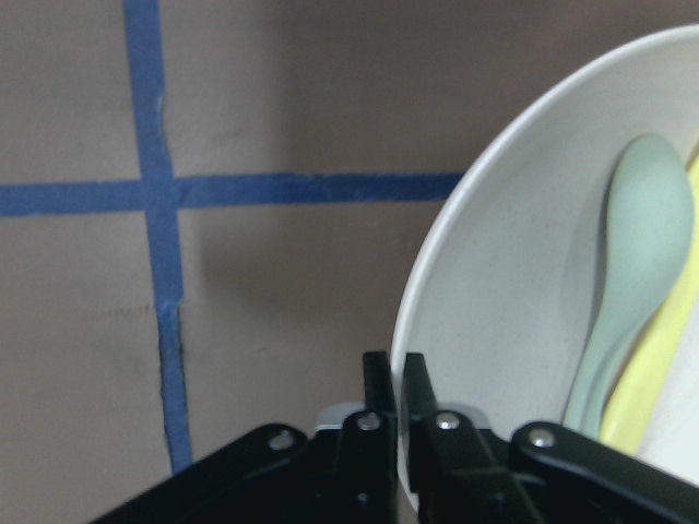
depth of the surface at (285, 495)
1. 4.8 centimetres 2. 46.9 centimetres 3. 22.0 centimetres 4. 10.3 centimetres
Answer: 4
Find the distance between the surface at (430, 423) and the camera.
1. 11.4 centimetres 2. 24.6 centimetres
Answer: 1
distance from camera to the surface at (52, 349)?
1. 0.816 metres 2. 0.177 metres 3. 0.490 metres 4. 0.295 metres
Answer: 2
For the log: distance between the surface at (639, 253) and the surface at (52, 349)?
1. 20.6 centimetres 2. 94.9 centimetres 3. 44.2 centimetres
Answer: 1
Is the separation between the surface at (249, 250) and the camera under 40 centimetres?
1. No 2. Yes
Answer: 2
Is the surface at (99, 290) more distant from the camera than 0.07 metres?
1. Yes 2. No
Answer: 1
